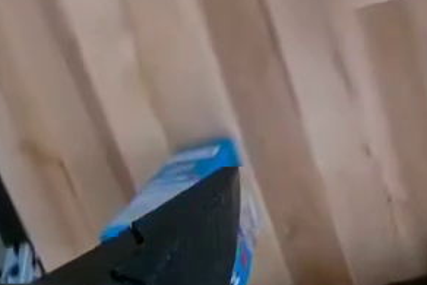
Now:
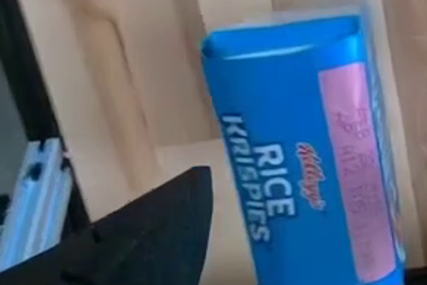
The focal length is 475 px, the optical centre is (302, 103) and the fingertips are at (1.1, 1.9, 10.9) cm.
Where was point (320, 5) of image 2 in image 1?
[201, 143]
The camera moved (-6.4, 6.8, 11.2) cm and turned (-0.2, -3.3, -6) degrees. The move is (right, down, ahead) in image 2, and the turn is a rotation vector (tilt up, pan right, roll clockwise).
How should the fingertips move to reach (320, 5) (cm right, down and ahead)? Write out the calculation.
Same point in image 1: (201, 143)
Lens distortion: small
Without the rotation = (201, 143) rotated by (0.2, 3.3, 6) degrees = (226, 132)
Shift in y = 132 - 5 = 127 px
Pixels from centre = 132 - 103 = 29 px
Depth = (focal length · move down - pixels from centre · move ahead) / shift = (475 · 6.8 - 29 · 11.2) / 127 = (3230 - 324.8) / 127 = 2905.2 / 127 = 22.9 cm
Right of the camera = (x - centre x) · depth / focal length = (320 - 302) · 22.9 / 475 = 0.9 cm
Down from the camera = (y - centre y) · depth / focal length = (5 - 103) · 22.9 / 475 = -4.7 cm
Offset = (right, down, depth) - fingertips = (0.9, -4.7, 22.9) - (1.1, 1.9, 10.9) = (-0.2, -6.6, 12.0) cm
Between the fingers? no
